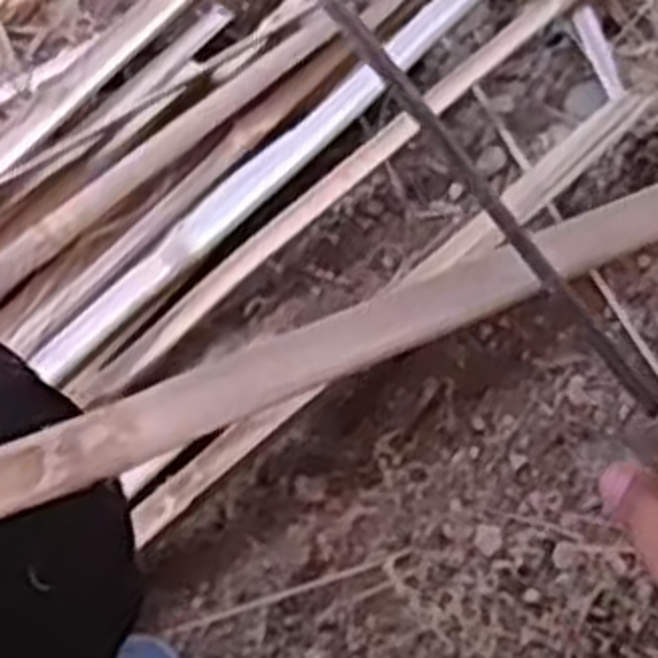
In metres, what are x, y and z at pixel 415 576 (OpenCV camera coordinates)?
(0.057, 0.161, 0.836)

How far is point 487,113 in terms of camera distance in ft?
3.28

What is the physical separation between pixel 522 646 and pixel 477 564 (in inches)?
2.39

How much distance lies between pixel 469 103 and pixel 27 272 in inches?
14.09

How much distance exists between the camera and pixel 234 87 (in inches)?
38.08

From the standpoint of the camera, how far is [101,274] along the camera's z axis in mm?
904

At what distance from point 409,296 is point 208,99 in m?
0.57

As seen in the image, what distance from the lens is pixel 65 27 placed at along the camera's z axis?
1.02 meters

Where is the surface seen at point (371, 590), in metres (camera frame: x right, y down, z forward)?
(0.028, 0.168, 0.829)

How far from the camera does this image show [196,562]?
2.757ft

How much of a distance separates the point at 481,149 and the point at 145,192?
0.834ft

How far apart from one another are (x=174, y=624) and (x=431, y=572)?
0.542 ft

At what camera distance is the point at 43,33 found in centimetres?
102.4

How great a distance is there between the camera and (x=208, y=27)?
1.00 meters

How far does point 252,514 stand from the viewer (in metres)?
0.85

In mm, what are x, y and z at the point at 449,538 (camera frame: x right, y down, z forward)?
(80, 138, 849)

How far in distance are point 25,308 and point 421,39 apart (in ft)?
1.15

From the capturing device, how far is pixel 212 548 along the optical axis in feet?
2.77
